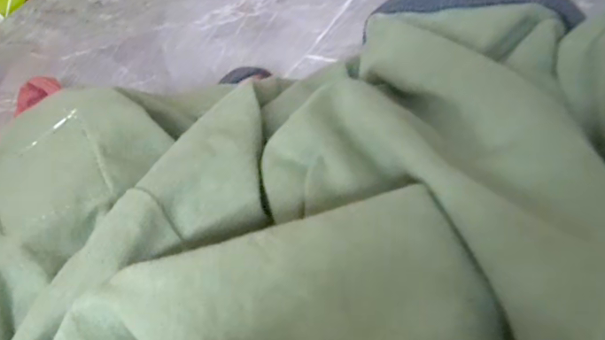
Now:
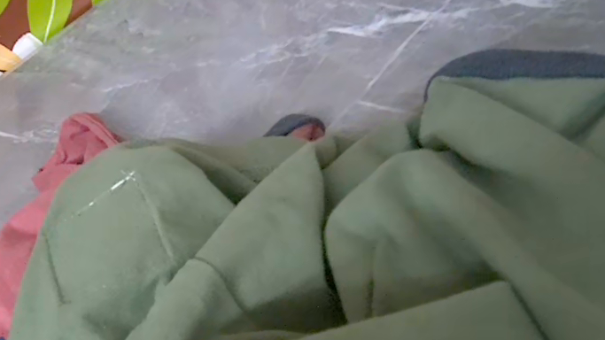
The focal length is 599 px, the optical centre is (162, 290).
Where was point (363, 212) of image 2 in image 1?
[296, 137]
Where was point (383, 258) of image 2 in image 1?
[313, 178]
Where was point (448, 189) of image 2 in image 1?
[374, 108]
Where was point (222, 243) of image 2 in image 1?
[161, 174]
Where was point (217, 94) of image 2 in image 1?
[172, 56]
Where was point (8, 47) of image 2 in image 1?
out of view
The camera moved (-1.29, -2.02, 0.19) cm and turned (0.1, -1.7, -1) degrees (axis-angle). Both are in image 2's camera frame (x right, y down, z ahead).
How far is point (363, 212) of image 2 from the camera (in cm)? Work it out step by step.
In image 1: (296, 137)
Lens distortion: small, but non-square pixels can throw off triangulation
Estimated depth ≈ 17.7 cm
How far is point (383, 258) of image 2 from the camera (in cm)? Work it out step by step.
In image 1: (313, 178)
Lens distortion: small, but non-square pixels can throw off triangulation
Estimated depth ≈ 16.8 cm
